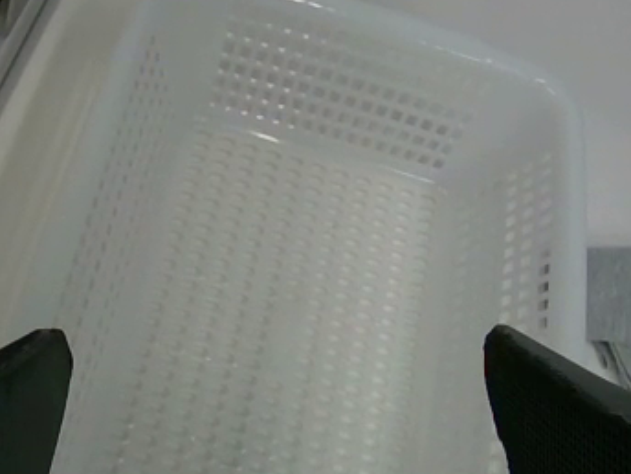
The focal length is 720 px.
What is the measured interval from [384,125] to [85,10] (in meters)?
0.225

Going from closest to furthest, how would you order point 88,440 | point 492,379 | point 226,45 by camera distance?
point 492,379
point 88,440
point 226,45

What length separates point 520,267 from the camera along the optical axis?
409 mm

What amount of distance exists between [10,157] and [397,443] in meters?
0.293

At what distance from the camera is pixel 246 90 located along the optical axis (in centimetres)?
45.4

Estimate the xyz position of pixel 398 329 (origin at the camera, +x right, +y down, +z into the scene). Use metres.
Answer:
(0.051, 0.058, 0.449)

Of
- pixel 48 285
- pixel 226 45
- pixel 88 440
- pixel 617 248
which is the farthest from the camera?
pixel 617 248

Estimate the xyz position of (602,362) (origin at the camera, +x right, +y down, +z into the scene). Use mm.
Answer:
(188, 83, 482)

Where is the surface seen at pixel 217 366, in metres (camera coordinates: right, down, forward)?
(-0.057, 0.075, 0.409)

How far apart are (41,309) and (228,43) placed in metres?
0.203

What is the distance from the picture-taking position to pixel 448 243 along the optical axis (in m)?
0.476

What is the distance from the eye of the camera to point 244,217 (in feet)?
1.485

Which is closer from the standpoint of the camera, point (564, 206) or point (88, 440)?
point (88, 440)

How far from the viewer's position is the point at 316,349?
429mm

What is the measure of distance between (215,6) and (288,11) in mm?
42

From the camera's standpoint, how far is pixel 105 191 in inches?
14.05

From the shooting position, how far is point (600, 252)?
0.519 m

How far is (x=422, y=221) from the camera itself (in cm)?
48.6

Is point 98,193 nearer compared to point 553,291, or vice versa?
point 98,193

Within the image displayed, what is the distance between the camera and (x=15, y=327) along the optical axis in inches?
11.85

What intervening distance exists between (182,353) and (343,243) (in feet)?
0.415

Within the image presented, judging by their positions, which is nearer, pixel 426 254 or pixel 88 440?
pixel 88 440
